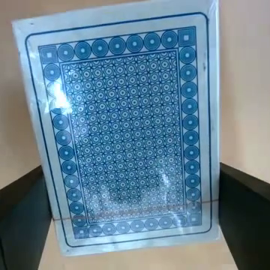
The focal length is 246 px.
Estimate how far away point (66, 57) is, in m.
0.078
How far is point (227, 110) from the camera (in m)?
0.148
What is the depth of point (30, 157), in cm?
15.2
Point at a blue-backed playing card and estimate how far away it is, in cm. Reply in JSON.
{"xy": [125, 123], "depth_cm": 8.5}
